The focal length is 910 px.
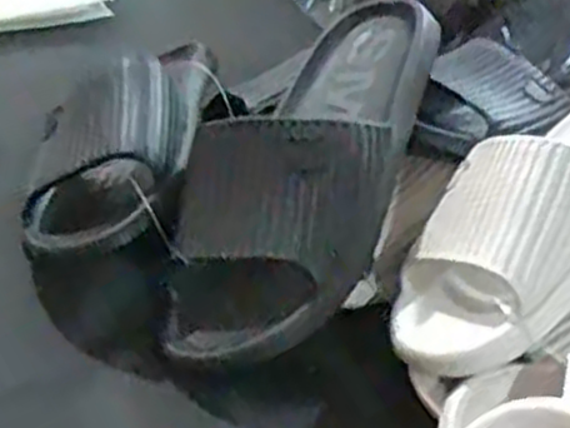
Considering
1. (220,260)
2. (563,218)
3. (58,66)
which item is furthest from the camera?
(58,66)

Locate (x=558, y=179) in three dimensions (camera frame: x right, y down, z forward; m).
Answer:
(0.140, -0.018, 0.463)

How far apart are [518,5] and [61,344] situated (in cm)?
47.2

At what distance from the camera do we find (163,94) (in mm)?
556

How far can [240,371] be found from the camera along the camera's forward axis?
0.481 meters

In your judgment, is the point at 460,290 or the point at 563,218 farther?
the point at 460,290

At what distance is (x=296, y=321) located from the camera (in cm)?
47.3

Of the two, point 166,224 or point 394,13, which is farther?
point 394,13

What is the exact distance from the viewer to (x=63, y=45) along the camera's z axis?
2.777ft

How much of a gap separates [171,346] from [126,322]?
0.097ft

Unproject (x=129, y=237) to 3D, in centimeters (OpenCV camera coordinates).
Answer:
(-8.8, 1.3, 51.9)

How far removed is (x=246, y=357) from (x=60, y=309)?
4.43 inches

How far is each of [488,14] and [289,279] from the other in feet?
1.234

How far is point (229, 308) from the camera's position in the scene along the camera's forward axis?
49.5 centimetres

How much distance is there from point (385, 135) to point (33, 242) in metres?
0.215

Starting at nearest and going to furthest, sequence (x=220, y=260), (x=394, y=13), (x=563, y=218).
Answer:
(x=563, y=218) < (x=220, y=260) < (x=394, y=13)

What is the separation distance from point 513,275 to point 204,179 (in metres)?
0.177

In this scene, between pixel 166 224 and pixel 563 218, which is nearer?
pixel 563 218

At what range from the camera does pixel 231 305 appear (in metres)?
0.494

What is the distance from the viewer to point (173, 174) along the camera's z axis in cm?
52.6

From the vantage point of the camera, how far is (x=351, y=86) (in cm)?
58.5

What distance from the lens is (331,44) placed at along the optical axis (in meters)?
0.623

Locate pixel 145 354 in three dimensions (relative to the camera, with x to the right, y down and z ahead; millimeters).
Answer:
(-75, 76, 498)
